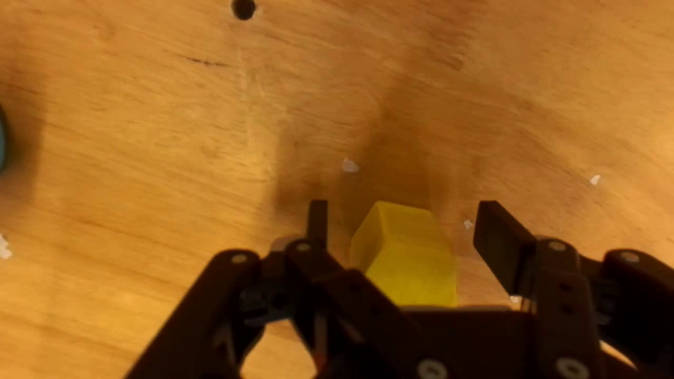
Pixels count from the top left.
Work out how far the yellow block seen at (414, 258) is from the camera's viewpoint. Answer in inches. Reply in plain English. The z-distance from the camera to the yellow block seen at (414, 258) is 5.3 in.
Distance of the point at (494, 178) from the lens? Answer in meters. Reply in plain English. Along the camera's viewing axis, the point at (494, 178) is 0.173 m out.
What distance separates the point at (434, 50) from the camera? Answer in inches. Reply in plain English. The distance from the camera to the point at (434, 50) is 6.2 in.
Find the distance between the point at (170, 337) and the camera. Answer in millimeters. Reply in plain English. The point at (170, 337) sits 84 mm from the camera.
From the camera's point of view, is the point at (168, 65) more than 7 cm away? Yep.
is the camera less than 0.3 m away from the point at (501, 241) Yep.
